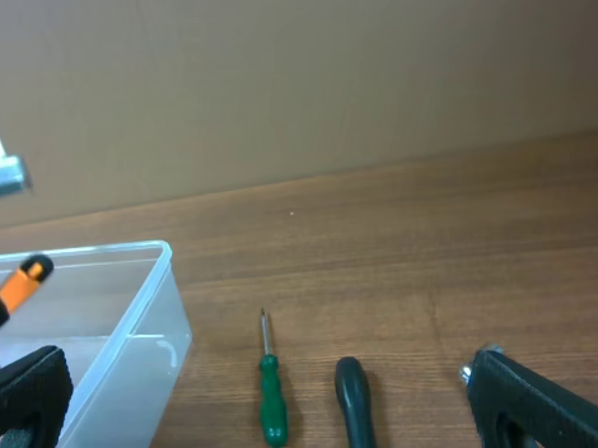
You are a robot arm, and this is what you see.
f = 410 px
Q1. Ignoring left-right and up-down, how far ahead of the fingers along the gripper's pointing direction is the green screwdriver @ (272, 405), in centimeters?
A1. 13.1cm.

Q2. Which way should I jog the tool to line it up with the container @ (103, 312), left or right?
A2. Left.

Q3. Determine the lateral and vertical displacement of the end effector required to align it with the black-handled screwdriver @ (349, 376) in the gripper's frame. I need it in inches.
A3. Right by 2.1in; down by 5.9in.

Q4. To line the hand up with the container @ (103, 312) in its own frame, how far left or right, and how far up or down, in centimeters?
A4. Left by 15.8cm; down by 16.9cm.

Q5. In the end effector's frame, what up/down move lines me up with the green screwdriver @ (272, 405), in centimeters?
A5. Down by 16.3cm.

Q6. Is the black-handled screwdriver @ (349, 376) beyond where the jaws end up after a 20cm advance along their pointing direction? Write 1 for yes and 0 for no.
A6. 0

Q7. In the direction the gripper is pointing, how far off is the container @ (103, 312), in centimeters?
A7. 23.9cm.

